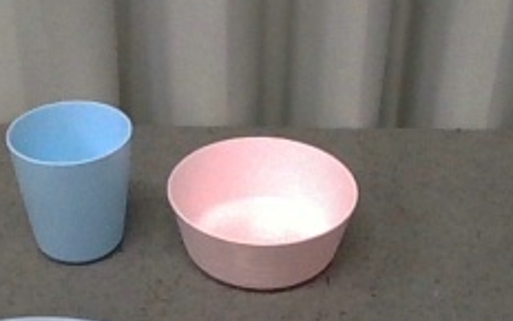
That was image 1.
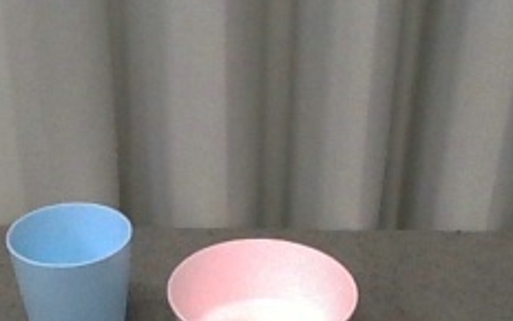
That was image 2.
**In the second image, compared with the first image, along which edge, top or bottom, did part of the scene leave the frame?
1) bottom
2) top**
1

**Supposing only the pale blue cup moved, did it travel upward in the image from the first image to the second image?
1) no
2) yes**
1

